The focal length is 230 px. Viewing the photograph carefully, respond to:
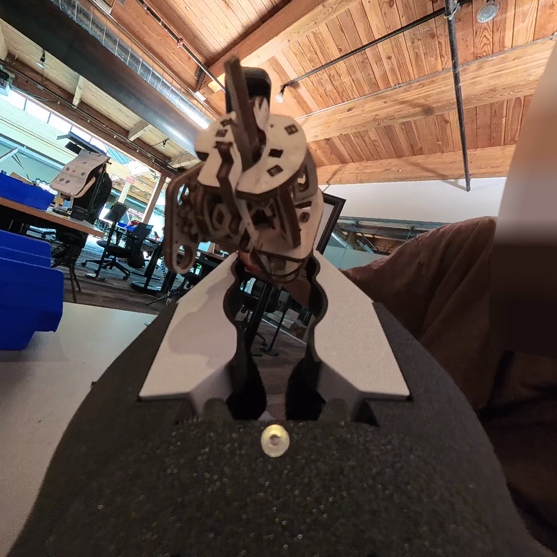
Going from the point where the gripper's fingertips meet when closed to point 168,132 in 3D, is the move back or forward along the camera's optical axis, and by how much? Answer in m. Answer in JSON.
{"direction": "forward", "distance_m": 3.536}

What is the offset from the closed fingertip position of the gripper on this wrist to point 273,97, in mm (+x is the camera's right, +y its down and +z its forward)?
(-77, -2751, 3409)

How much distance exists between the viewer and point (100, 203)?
7.773 ft

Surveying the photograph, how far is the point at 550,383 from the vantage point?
0.948ft

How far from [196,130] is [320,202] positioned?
4660 millimetres

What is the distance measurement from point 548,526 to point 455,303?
285 mm

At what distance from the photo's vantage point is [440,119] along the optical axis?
2.893 m

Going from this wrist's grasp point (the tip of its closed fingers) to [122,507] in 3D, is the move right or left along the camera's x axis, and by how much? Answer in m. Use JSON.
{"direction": "left", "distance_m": 0.027}

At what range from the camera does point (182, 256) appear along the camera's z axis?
9.0cm

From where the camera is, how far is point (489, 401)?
333mm

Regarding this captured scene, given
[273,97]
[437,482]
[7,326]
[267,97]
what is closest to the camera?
[437,482]

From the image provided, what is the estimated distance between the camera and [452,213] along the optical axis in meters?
3.170

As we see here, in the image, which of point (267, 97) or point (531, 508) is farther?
point (531, 508)

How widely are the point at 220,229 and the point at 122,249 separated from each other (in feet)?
14.505

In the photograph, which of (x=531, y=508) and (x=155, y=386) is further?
(x=531, y=508)

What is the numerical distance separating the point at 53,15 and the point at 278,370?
4.508 metres

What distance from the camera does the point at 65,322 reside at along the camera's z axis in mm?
369

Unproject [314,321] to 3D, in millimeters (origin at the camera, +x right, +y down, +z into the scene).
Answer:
(15, 18, 99)

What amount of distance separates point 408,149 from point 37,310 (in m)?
4.505

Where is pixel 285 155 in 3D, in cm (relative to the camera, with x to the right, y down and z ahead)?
(0.2, -3.8, 7.3)

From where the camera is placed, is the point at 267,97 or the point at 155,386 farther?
the point at 267,97

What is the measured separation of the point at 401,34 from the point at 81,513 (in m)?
3.441

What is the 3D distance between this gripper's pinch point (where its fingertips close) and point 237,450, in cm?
11.6

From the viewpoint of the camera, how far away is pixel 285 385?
6.860 ft

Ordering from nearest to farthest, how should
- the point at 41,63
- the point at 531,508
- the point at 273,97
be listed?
the point at 531,508 → the point at 273,97 → the point at 41,63

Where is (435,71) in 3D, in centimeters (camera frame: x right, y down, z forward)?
(162.7, -214.3, 241.6)

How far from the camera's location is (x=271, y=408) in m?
1.563
